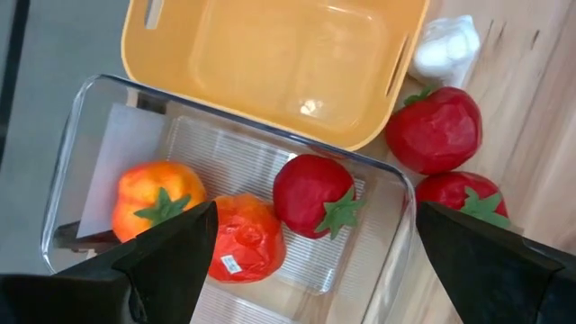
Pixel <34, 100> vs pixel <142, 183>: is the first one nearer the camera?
No.
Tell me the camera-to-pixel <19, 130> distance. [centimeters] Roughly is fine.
132 cm.
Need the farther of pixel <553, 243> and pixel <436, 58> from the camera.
Pixel <553, 243>.
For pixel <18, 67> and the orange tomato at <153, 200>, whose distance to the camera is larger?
Pixel <18, 67>.
